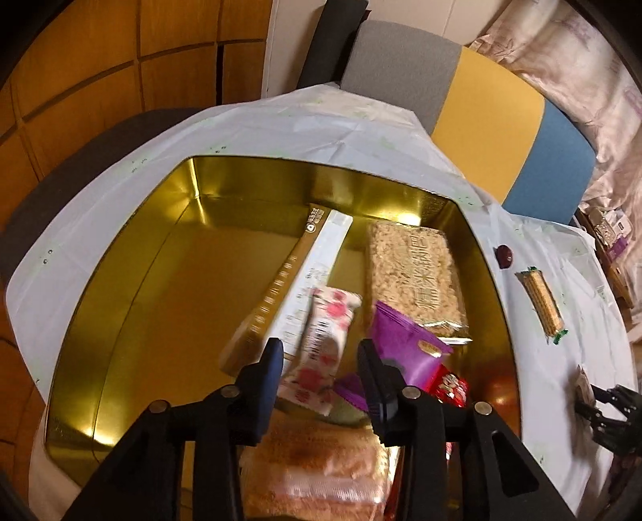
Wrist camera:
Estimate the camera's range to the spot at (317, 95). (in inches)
20.3in
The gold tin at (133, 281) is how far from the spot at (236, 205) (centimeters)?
11.7cm
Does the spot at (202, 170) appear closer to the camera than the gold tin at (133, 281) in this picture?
no
